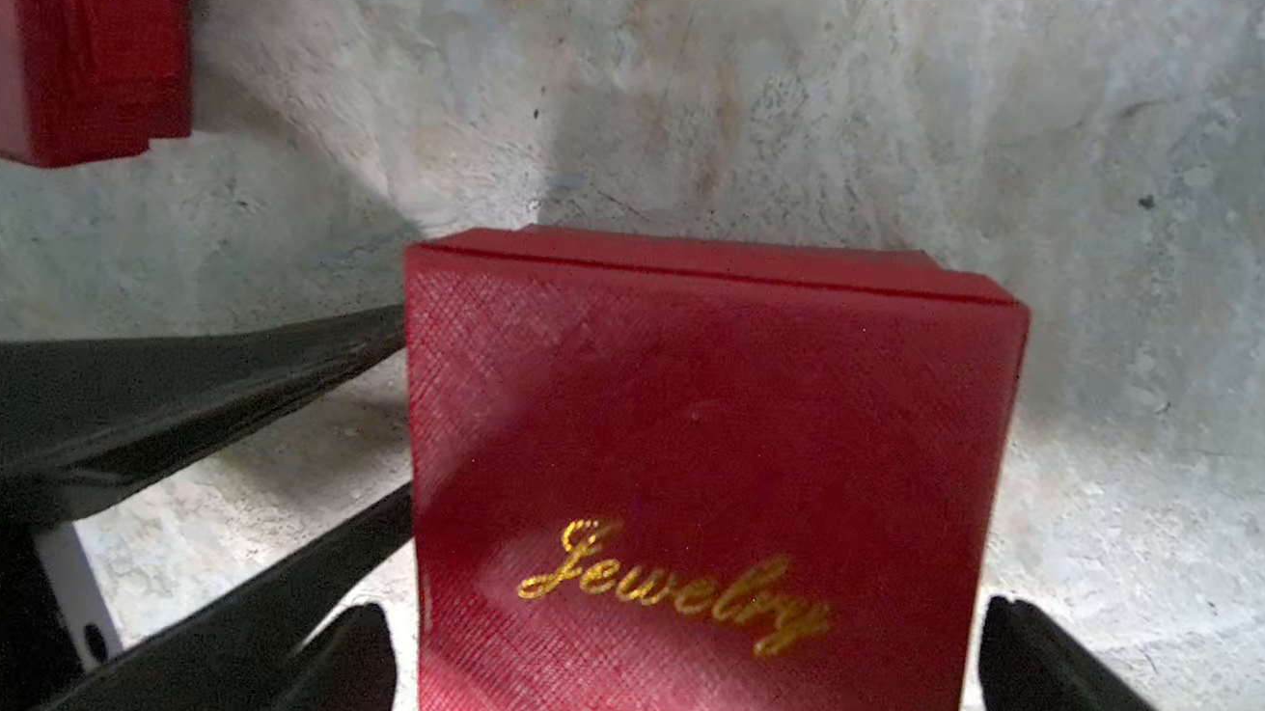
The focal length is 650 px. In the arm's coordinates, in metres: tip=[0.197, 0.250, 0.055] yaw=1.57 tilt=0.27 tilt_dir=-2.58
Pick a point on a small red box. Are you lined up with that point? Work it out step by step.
Small red box: pixel (702, 500)
Where the gripper would land: (678, 643)
Gap right in the picture ≈ 0.003 m
Gap up in the picture ≈ 0.023 m
Picture right, in the arm's axes = (cos(yaw), sin(yaw)) = (cos(1.57), sin(1.57)) = (0.001, 1.000)
Picture up, in the arm's axes = (-sin(yaw), cos(yaw)) = (-1.000, 0.001)
Move = gap right * picture right + gap up * picture up = 0.003 * (0.001, 1.000) + 0.023 * (-1.000, 0.001) = (-0.023, 0.003) m
Target = tip + move = (0.197, 0.250) + (-0.023, 0.003) = (0.174, 0.253) m
Distance to move = sqrt((-0.023)^2 + 0.003^2) = 0.023 m
Lined up (within 0.02 m)? 0.023 >= 0.02, so no
